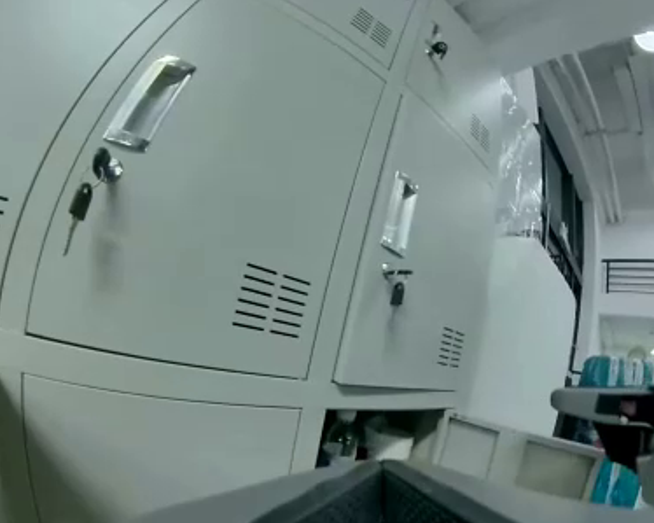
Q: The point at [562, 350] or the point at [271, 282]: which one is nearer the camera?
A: point at [271, 282]
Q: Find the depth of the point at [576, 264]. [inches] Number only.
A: 125.0
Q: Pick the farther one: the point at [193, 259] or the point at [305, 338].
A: point at [305, 338]
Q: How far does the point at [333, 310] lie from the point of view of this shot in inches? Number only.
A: 11.1
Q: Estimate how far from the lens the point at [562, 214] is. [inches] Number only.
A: 129.1
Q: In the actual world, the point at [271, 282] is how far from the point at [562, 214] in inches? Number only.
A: 191.4
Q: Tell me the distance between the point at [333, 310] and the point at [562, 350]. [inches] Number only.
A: 28.9
